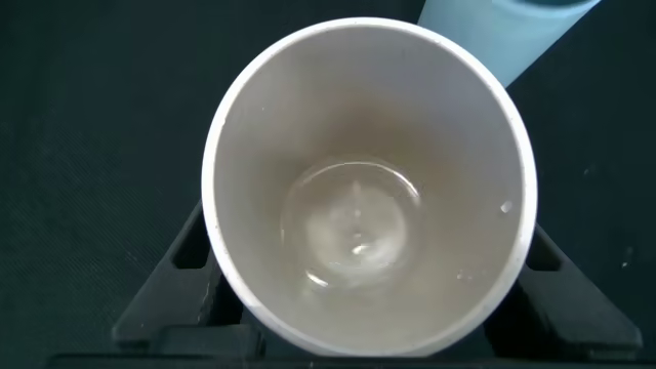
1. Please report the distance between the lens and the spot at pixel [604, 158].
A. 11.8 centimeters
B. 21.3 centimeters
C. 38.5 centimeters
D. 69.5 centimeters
B. 21.3 centimeters
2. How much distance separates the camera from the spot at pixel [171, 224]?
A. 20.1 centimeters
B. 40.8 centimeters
A. 20.1 centimeters
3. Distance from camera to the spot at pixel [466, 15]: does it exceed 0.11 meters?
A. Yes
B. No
A. Yes
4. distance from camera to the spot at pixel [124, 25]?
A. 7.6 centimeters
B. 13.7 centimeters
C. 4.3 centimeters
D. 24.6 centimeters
D. 24.6 centimeters
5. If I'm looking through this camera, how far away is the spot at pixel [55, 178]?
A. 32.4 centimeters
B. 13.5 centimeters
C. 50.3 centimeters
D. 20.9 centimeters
D. 20.9 centimeters
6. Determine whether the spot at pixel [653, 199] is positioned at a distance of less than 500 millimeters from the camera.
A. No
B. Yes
B. Yes
